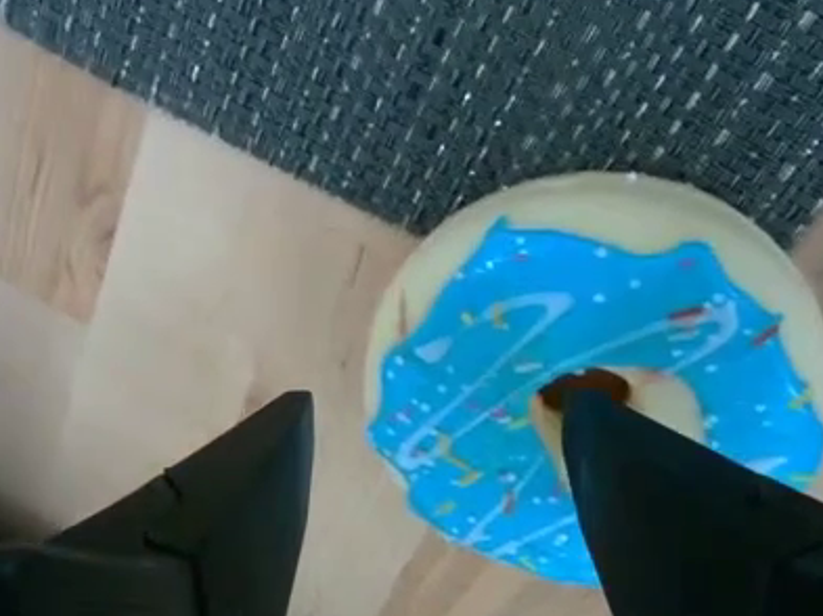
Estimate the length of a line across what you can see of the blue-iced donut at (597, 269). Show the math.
True size ≈ 7.8 cm
Opposite edges: (388, 460), (796, 274)
Size in pixels = sqrt((796 - 388)^2 + (460 - 274)^2) = 448 px
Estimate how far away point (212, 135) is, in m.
0.14
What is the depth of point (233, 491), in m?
0.07
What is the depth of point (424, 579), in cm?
19.1
